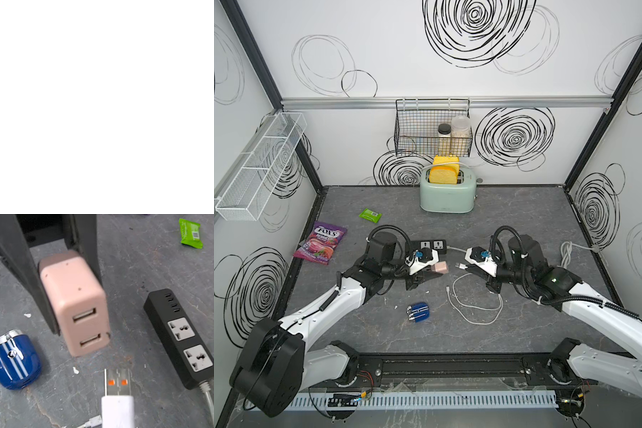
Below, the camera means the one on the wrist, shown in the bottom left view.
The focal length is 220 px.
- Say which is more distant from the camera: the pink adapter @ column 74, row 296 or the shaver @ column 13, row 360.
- The shaver.
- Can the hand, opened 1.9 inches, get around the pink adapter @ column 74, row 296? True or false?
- True.
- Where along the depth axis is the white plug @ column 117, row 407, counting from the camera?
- 3.7 inches.
